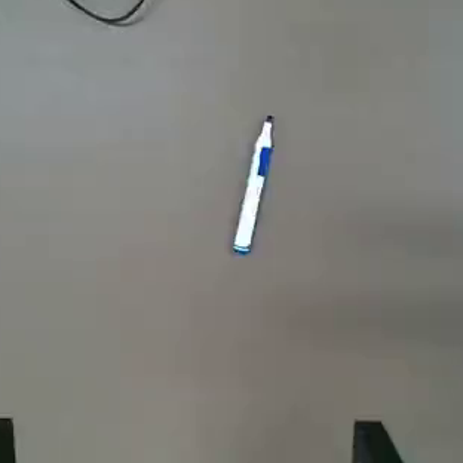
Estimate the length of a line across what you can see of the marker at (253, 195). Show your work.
Real size ≈ 13.7 cm
Endpoints: (240, 254), (271, 117)
Size in pixels = √((271 − 240)² + (254 − 117)²) = 140 px
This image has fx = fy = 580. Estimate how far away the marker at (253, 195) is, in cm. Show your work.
Depth = focal length × real size ÷ size in pixels = 580 × 13.7 ÷ 140 = 56.8 cm
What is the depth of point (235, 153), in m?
0.56
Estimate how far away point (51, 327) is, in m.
0.60
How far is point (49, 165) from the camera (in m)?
0.58
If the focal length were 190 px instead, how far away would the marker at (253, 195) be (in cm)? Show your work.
Depth = focal length × real size ÷ size in pixels = 190 × 13.7 ÷ 140 = 18.6 cm
